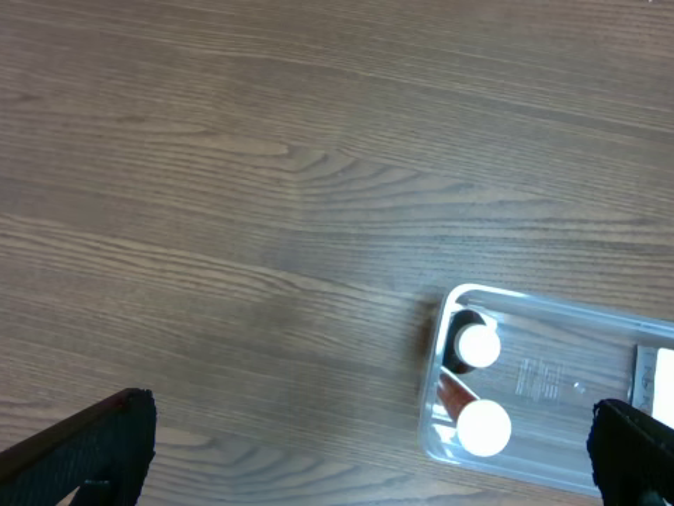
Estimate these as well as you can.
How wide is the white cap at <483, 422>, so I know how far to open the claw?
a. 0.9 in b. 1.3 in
b.

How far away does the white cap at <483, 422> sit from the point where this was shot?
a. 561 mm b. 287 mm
b.

